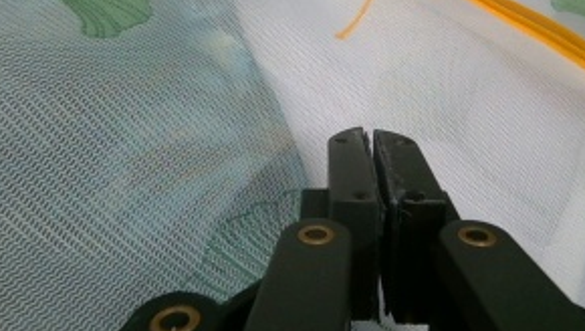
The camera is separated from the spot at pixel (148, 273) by 8.8 cm.
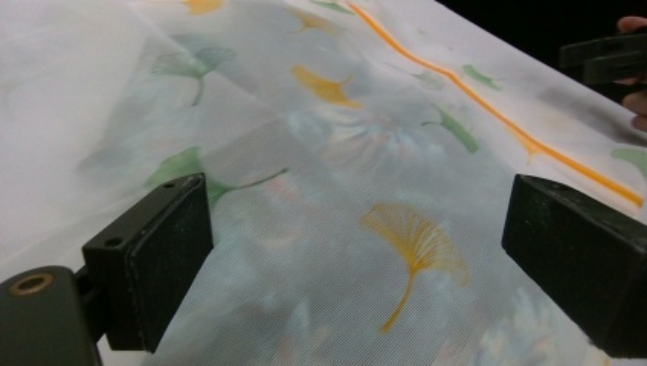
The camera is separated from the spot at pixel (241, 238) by 16.6 cm.
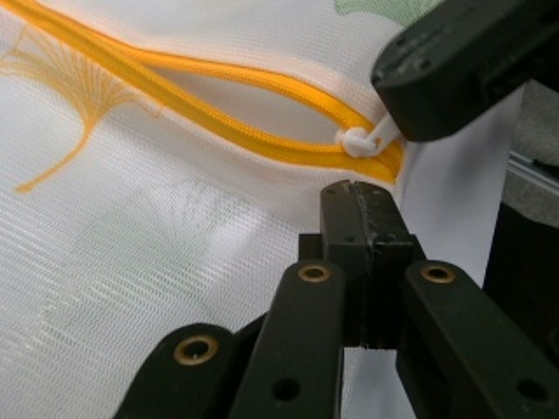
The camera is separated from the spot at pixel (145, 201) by 10.8 cm.
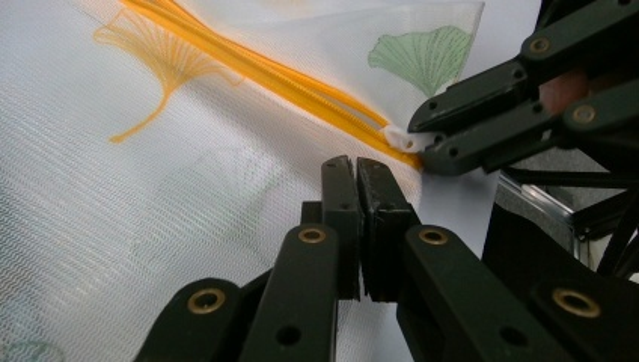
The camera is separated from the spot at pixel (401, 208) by 7.2 cm.
